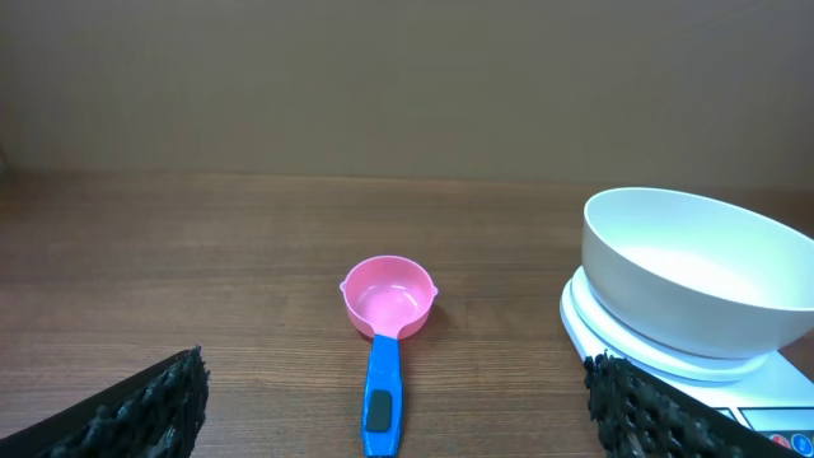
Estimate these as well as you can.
> Am I closer to the white bowl near [700, 267] or to the pink scoop near [388, 288]?
The pink scoop
> How far is the blue handle near [383, 386] beyond where the jaws currently end, along the gripper axis (meters)?
0.129 m
> How far sideways, vertically and forward or back is the white scale near [756, 388] from the tool tip (meters)?
Right by 0.241 m, down by 0.150 m, forward by 0.135 m
> How do I reposition the tool tip sideways and up or down so it's aimed at the blue handle near [383, 386] (meters)?
Left by 0.015 m, down by 0.141 m
